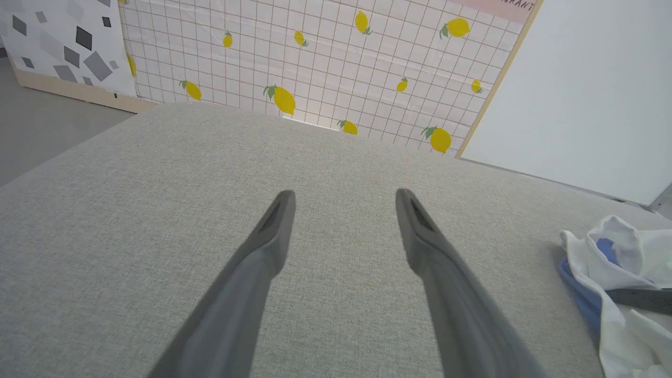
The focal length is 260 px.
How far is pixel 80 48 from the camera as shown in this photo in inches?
35.21

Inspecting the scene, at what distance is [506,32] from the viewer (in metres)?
0.742

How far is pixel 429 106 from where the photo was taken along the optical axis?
887 millimetres

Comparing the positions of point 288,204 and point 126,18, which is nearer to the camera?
point 288,204

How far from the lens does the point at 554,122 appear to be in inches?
40.59

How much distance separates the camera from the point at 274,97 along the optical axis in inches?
36.60

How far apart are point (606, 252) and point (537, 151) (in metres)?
1.083

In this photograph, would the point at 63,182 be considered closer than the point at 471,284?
No

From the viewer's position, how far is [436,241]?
0.077 metres

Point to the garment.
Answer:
[619, 252]

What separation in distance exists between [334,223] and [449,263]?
18.7 cm

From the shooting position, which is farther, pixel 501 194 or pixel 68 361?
pixel 501 194

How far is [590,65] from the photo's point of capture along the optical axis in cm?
90.0

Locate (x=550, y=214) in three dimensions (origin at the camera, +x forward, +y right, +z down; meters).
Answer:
(0.350, 0.301, 0.050)

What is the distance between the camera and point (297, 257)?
0.709ft

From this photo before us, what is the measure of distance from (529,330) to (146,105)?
128.1cm

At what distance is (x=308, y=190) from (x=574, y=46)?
3.826ft

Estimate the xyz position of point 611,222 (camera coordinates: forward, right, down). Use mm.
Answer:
(249, 283, 45)
